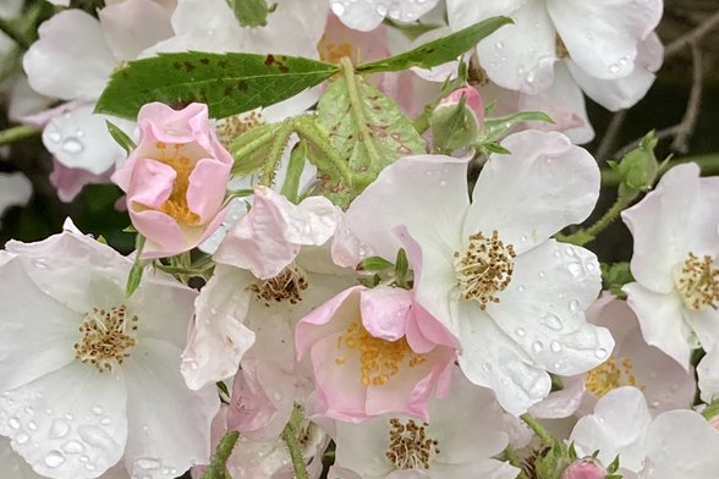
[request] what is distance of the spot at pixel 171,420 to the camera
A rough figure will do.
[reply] 35 centimetres.
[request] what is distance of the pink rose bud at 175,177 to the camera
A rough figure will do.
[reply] 32 centimetres.
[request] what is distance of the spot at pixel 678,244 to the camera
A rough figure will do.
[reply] 44 centimetres.
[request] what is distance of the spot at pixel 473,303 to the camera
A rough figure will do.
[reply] 35 centimetres.
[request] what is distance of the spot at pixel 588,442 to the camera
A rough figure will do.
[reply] 38 centimetres.
